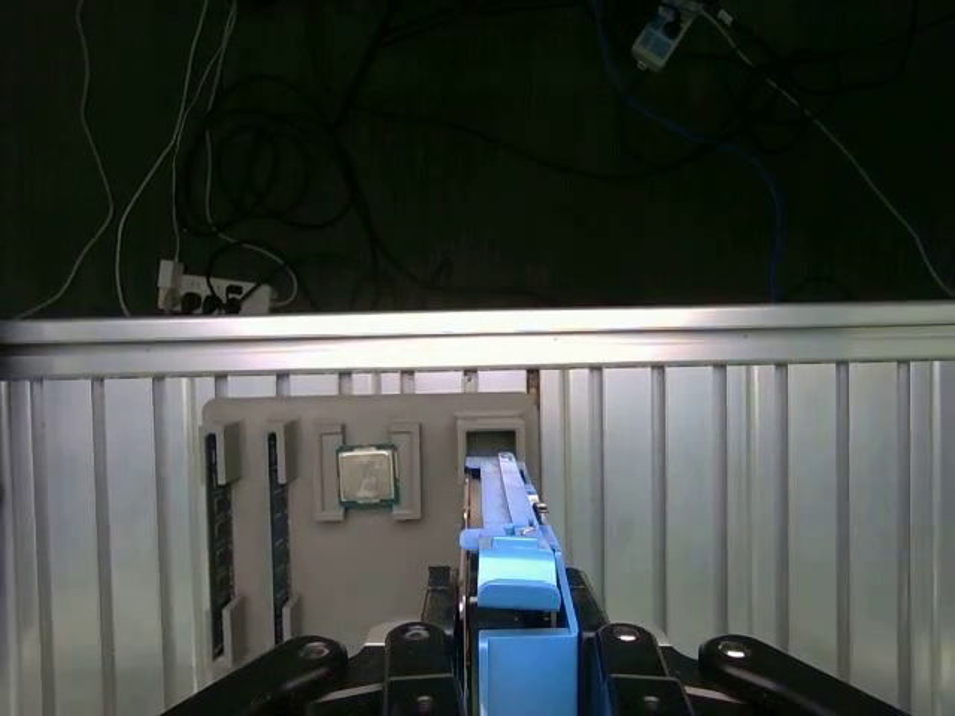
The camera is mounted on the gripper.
- Relative to the camera, what is the 3D location of the power strip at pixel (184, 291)? Give three values in inches along the axes x right, y down, z forward.
= (-23.2, -5.9, 46.5)
- How is the processor chip positioned relative to the camera? Give its x, y, z in inches, where the axes are x right, y down, z forward.
= (-2.6, 2.4, 14.0)
